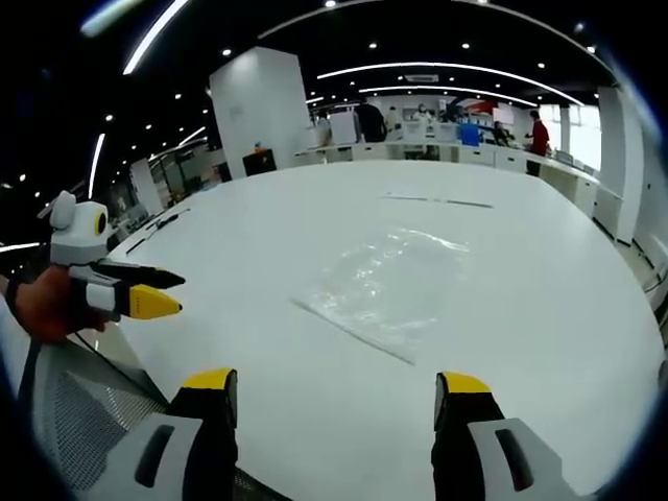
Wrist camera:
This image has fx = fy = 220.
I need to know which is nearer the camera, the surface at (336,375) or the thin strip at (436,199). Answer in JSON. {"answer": "surface at (336,375)"}
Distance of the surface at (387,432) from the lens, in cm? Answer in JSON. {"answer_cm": 12.9}
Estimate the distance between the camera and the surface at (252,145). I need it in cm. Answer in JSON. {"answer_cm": 232.1}
